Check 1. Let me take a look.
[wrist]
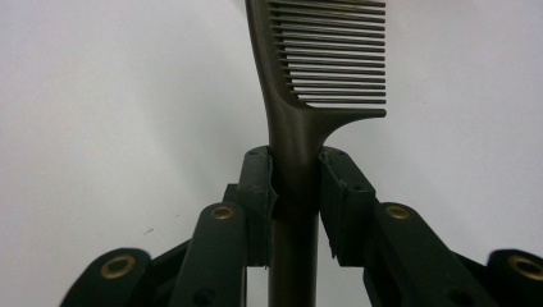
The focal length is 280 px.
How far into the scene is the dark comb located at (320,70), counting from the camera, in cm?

The dark comb located at (320,70) has a depth from the camera of 8.3cm.

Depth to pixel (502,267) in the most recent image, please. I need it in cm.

Pixel (502,267) in the most recent image lies at roughly 5.7cm from the camera.

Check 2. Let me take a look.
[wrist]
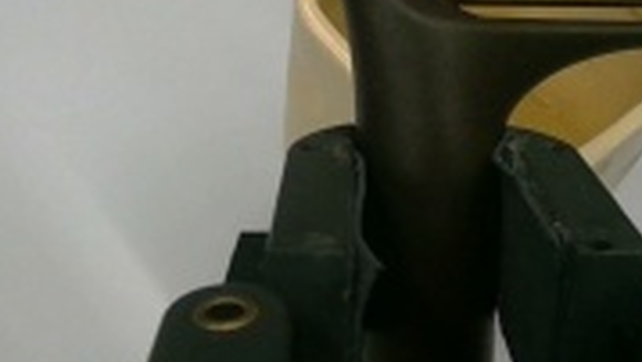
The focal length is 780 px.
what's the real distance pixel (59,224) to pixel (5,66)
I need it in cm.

A straight line from pixel (59,224) to pixel (5,66) would be 7.3cm long.

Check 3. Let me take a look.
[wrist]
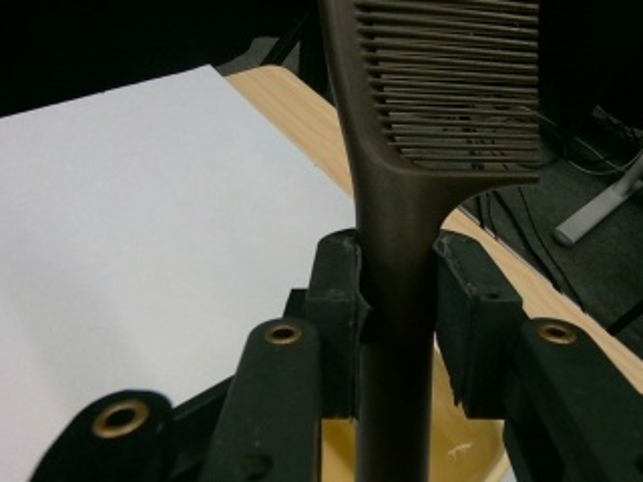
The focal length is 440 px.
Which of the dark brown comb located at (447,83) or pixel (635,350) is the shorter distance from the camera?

Between pixel (635,350) and the dark brown comb located at (447,83), the nearer to the camera turns out to be the dark brown comb located at (447,83).

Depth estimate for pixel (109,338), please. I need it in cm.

Relative to the camera, pixel (109,338) sits at a depth of 30.0cm.

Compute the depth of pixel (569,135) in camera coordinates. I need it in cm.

From the lens, pixel (569,135) is about 149.5cm away.

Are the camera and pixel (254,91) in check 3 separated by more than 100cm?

no

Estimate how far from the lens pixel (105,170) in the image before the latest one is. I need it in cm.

In camera coordinates, pixel (105,170) in the image before the latest one has a depth of 28.1cm.

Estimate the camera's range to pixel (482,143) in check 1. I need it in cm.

The range from the camera to pixel (482,143) in check 1 is 21.0cm.

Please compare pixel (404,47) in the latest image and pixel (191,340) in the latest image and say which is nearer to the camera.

When pixel (404,47) in the latest image and pixel (191,340) in the latest image are compared by distance to the camera, the closer is pixel (404,47) in the latest image.

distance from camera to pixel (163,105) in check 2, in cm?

Pixel (163,105) in check 2 appears at a camera distance of 29.6cm.

